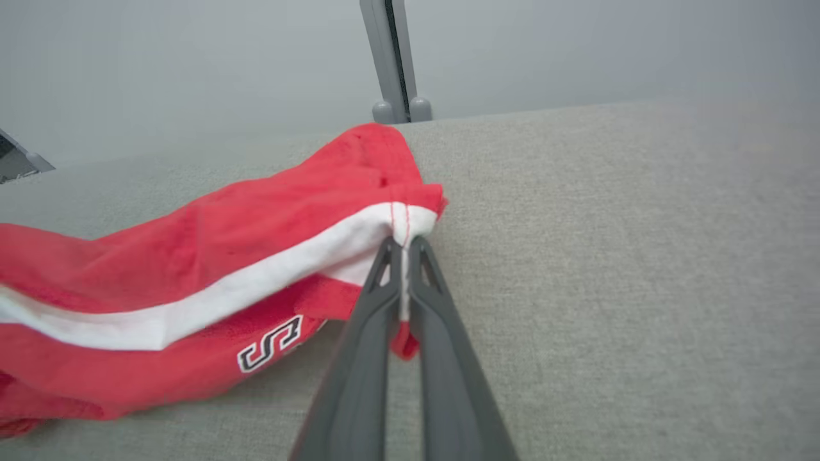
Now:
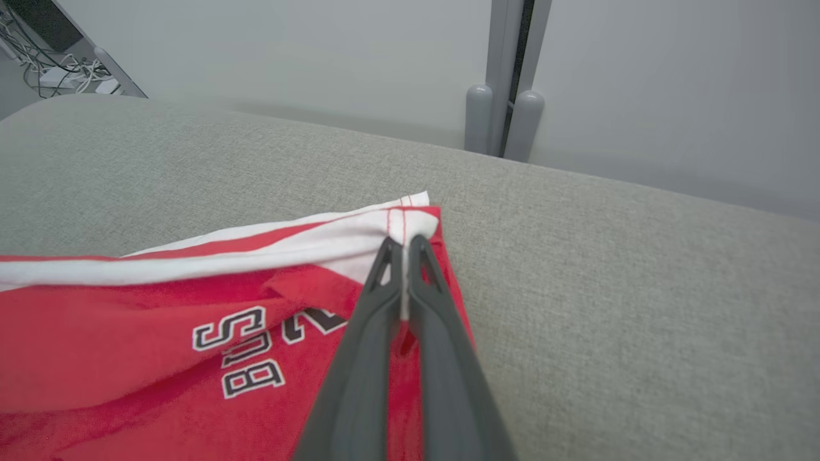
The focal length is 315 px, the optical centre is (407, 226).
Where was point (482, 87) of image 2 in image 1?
[382, 103]
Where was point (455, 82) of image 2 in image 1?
[361, 105]
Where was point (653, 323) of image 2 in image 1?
[485, 160]
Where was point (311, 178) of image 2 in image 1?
[257, 157]
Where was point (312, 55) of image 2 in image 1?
[241, 111]
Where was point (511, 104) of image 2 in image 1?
[408, 112]
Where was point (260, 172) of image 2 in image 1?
[217, 164]
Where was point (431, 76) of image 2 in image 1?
[341, 104]
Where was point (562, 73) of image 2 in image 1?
[434, 78]
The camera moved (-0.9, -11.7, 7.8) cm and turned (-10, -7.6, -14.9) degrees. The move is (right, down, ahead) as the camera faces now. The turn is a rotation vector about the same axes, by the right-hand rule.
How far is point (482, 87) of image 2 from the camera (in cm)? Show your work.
In image 1: (382, 103)
Lens distortion: small
With the camera's turn undone = (382, 103) rotated by (10, 7.6, 14.9) degrees = (466, 37)
Shift in y = 37 - 87 = -50 px
Pixels from centre = 37 - 226 = -189 px
Depth = (focal length * move down - pixels from centre * move ahead) / shift = (315 * (-11.7) - (-189) * 7.8) / (-50) = (-3685.5 - (-1474.2)) / (-50) = -2211.3 / (-50) = 44.2 cm
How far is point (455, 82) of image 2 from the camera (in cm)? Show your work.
In image 1: (361, 105)
Lens distortion: small
With the camera's turn undone = (361, 105) rotated by (10, 7.6, 14.9) degrees = (443, 35)
Shift in y = 35 - 82 = -47 px
Pixels from centre = 35 - 226 = -191 px
Depth = (focal length * move down - pixels from centre * move ahead) / shift = (315 * (-11.7) - (-191) * 7.8) / (-47) = (-3685.5 - (-1489.8)) / (-47) = -2195.7 / (-47) = 46.7 cm
